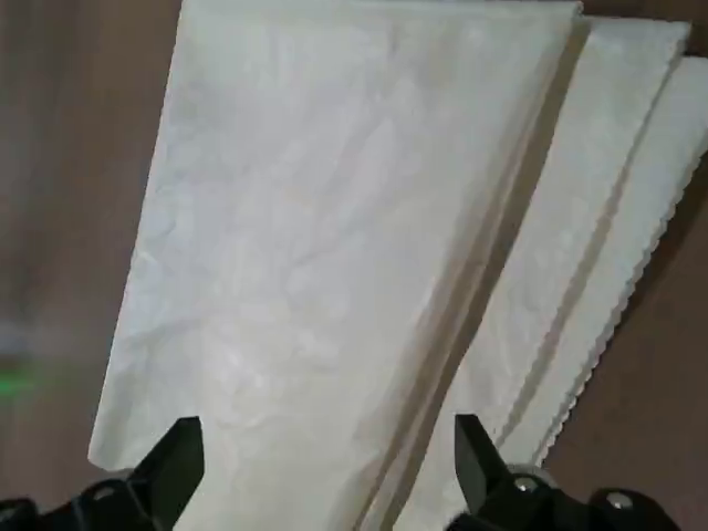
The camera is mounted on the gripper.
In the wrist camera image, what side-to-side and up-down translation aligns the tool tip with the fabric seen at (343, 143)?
1 millimeter to the right, 119 millimeters up
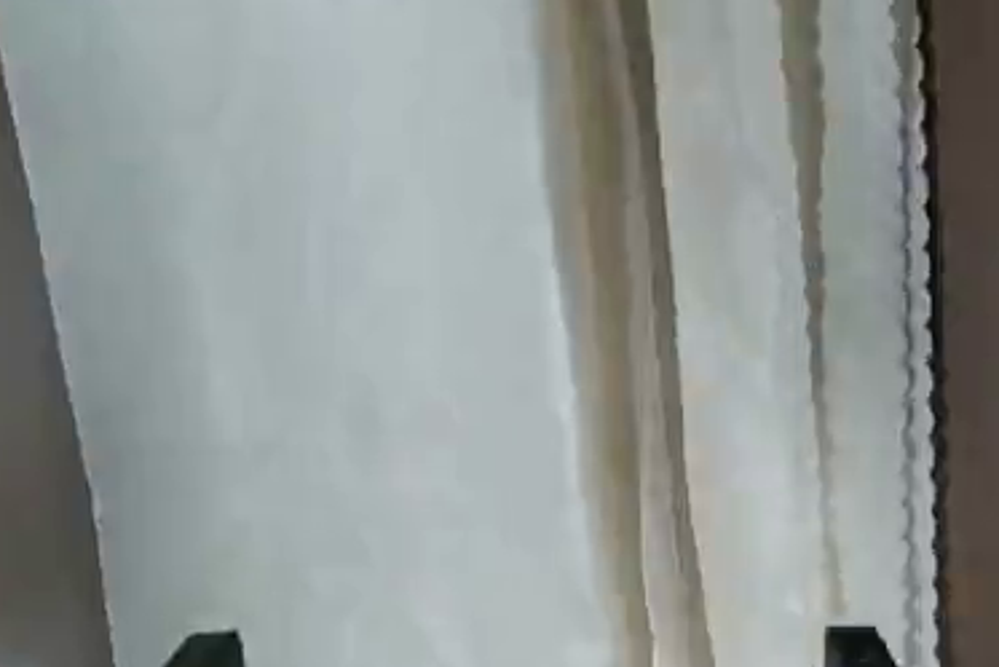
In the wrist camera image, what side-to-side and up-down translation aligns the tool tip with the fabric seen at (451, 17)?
28 millimeters to the left, 106 millimeters up
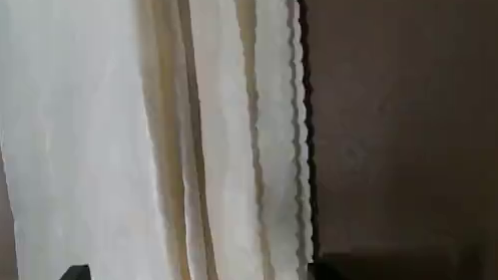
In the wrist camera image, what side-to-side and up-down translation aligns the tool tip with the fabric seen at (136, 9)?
35 millimeters to the left, 110 millimeters up
